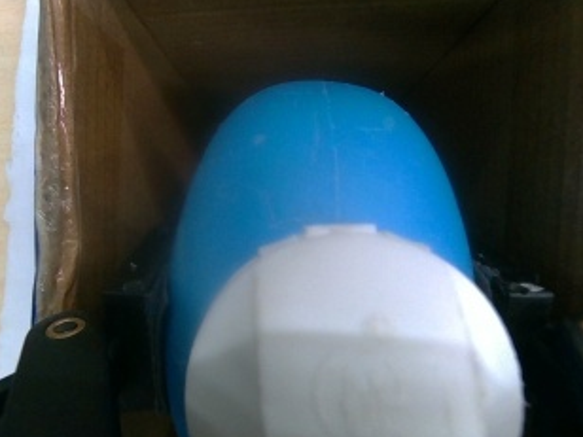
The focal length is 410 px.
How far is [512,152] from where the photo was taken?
0.330 feet

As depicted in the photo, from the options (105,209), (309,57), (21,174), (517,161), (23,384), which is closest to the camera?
(23,384)

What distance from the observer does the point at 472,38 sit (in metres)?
0.115

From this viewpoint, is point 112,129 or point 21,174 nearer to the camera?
point 112,129

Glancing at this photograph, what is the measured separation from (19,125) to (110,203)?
224mm

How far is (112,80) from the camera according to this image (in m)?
0.088

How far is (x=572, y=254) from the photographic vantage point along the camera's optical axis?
0.072 meters

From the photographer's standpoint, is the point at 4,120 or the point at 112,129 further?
the point at 4,120

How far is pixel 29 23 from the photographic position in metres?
0.243

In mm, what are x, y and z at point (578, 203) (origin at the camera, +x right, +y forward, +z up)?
(54, 81, 3)

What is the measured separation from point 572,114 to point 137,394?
0.097 m

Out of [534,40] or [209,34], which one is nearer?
[534,40]

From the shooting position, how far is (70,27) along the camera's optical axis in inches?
2.82

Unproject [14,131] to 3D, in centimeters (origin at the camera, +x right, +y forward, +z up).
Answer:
(-17.5, 24.7, 5.5)

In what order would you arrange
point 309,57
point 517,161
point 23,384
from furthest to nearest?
1. point 309,57
2. point 517,161
3. point 23,384

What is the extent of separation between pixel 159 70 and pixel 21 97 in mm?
190

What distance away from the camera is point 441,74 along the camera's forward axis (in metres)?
0.135

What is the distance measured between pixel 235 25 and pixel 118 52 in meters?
0.032

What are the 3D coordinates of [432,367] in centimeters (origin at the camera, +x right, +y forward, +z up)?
(1.9, 5.5, -2.0)

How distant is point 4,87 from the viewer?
0.250m

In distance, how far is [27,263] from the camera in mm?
239

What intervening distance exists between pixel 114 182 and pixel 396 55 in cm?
9.4

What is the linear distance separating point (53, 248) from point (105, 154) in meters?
0.024
